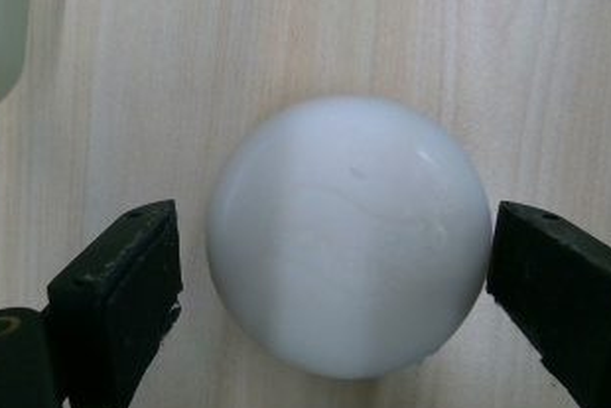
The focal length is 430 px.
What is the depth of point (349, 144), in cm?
9.0
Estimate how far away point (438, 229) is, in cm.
9.1
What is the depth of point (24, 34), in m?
0.126
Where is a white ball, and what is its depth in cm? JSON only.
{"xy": [351, 227], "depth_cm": 9.1}
